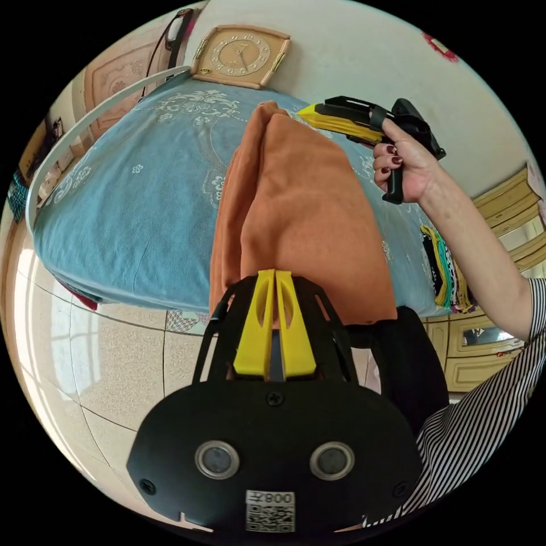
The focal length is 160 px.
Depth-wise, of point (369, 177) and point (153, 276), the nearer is point (153, 276).
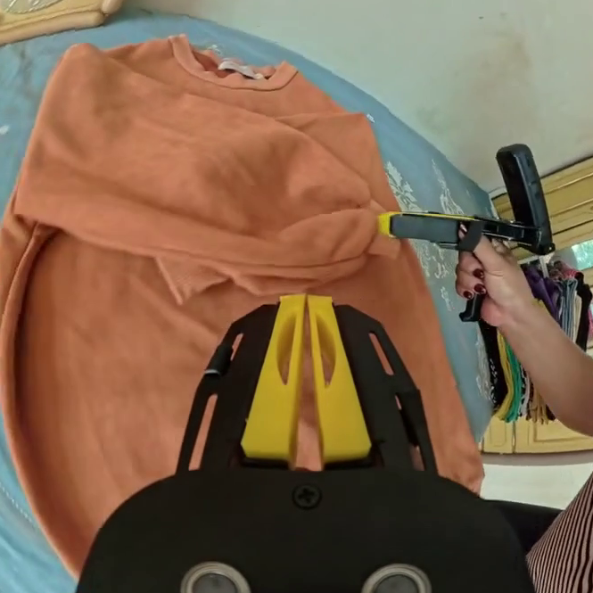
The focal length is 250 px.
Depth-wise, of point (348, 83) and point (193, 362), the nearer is point (193, 362).
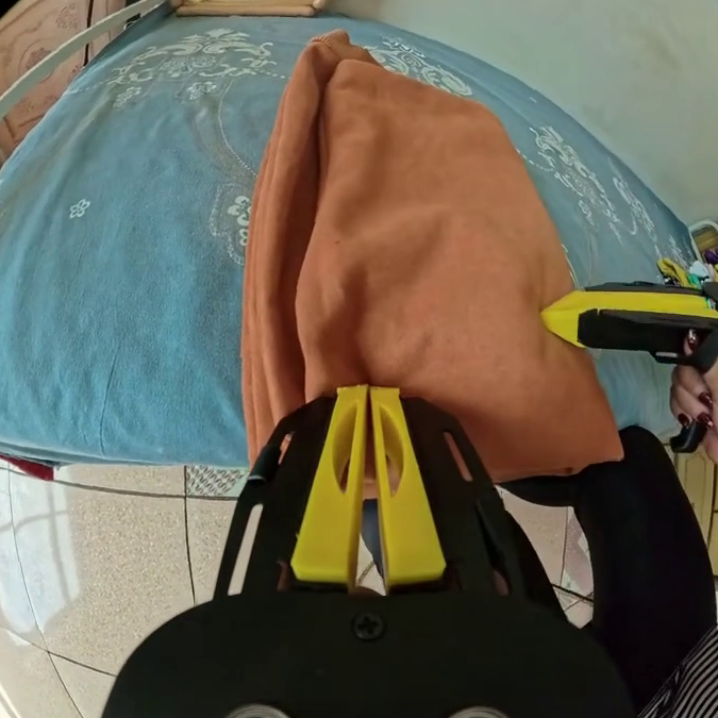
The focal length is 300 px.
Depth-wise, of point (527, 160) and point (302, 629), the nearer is point (302, 629).
